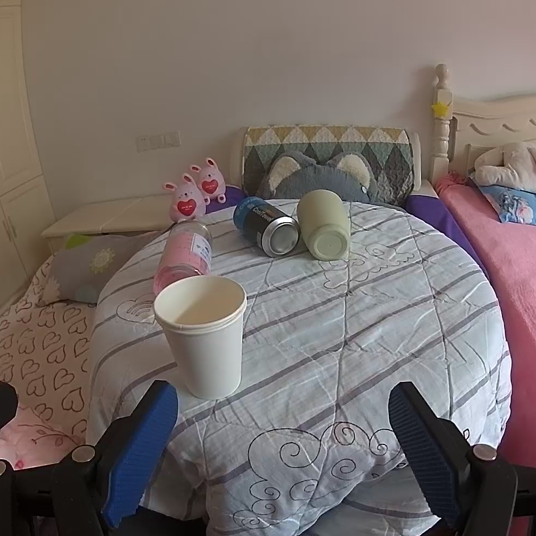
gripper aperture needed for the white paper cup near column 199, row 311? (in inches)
2.3 in

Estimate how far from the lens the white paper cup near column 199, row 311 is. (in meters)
0.256 m

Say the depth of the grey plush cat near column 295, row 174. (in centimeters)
112.2 cm

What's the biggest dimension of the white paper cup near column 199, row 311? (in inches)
4.2 in

